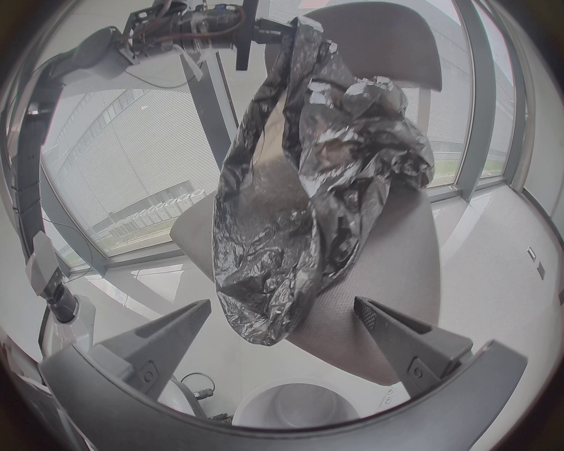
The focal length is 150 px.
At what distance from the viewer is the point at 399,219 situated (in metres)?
0.149

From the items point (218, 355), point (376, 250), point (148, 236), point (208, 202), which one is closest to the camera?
point (376, 250)

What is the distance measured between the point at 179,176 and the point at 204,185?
0.124 m

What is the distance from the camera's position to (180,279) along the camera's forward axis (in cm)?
69.0

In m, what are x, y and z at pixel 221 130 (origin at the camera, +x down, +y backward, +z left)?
(-0.260, -0.354, 0.160)

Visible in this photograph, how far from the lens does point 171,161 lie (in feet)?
1.743

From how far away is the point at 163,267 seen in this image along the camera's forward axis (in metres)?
0.774

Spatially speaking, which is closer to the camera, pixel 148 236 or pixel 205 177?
pixel 205 177

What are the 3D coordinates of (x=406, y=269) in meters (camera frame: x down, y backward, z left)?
(0.037, -0.106, -0.109)

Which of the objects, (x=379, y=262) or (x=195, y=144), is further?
(x=195, y=144)

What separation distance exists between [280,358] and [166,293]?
648 mm

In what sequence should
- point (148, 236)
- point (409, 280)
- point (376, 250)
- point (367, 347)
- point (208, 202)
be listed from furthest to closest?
point (148, 236)
point (208, 202)
point (376, 250)
point (409, 280)
point (367, 347)

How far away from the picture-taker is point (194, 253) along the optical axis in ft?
0.582

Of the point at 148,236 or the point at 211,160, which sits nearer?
the point at 211,160

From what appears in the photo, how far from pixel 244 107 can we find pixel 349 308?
61.8 cm

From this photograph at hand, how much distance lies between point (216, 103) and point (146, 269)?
3.463 ft

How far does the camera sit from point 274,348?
417mm

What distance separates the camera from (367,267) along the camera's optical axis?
0.380 ft

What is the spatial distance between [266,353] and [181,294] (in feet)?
1.620

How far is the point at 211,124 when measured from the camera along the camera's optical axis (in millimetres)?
340

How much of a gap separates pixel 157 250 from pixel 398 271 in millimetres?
1148

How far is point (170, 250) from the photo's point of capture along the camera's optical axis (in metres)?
0.796

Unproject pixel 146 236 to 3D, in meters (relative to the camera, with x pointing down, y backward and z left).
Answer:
(0.072, -0.836, 0.931)
